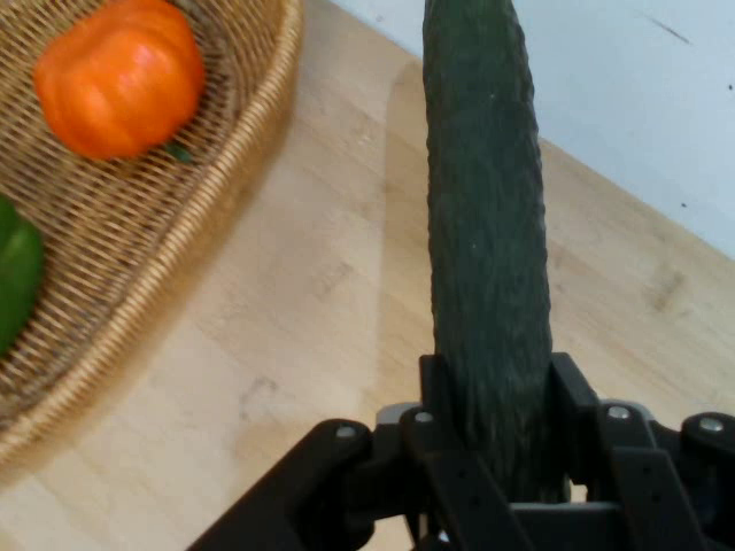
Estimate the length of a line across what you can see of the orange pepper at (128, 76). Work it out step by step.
Real size ~ 8.0 cm
Endpoints: (53, 131), (192, 31)
Size in pixels = sqrt((192 - 53)**2 + (131 - 31)**2) = 171 px
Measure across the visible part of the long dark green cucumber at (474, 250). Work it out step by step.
Real size ~ 2.9 cm
Endpoints: (429, 253), (546, 246)
Size in pixels = sqrt((546 - 429)**2 + (253 - 246)**2) = 117 px
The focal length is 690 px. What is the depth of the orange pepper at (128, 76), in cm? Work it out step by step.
Depth = focal length * real size / size in pixels = 690 * 8.0 / 171 = 32.3 cm
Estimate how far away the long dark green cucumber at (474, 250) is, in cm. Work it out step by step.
Depth = focal length * real size / size in pixels = 690 * 2.9 / 117 = 17.1 cm
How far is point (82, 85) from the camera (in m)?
0.307
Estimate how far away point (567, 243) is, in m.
0.336
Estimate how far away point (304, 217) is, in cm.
34.9
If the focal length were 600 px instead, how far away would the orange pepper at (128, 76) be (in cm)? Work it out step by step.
Depth = focal length * real size / size in pixels = 600 * 8.0 / 171 = 28.1 cm
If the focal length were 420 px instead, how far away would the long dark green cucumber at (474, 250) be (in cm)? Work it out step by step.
Depth = focal length * real size / size in pixels = 420 * 2.9 / 117 = 10.4 cm
